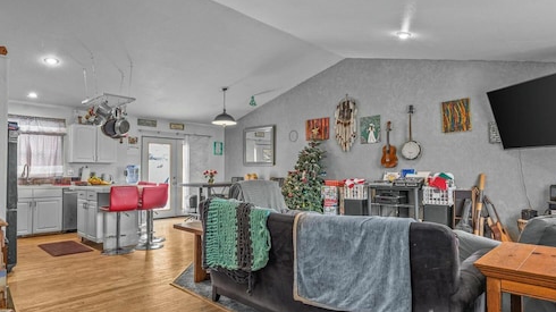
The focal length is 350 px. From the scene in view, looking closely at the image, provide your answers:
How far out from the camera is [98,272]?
3843 millimetres

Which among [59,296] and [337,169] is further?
[337,169]

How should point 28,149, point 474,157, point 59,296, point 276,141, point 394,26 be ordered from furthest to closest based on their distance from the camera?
point 276,141
point 28,149
point 474,157
point 394,26
point 59,296

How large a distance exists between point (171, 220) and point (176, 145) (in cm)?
183

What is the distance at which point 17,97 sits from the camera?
6.03m

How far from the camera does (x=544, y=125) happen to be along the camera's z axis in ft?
12.8

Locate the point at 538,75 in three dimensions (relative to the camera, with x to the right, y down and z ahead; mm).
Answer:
(3383, -1041, 4581)

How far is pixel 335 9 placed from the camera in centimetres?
377

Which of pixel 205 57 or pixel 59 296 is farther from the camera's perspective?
pixel 205 57

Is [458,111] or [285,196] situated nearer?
[458,111]

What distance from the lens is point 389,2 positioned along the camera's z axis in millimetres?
3294

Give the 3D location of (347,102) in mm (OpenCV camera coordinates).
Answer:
(1312, -995, 6640)

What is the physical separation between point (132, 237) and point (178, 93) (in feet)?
9.45

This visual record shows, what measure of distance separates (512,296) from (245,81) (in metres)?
5.62

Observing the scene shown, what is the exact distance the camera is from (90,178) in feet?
21.3

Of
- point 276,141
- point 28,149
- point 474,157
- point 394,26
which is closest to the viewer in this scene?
point 394,26

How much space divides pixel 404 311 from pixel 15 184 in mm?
4507

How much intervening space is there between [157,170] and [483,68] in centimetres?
678

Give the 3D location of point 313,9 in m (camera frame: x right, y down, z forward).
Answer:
(0.39, -1.58, 3.88)

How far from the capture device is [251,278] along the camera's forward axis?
99.7 inches

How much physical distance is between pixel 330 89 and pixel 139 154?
4407mm

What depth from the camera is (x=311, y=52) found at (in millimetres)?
6169

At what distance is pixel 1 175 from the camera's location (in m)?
3.40
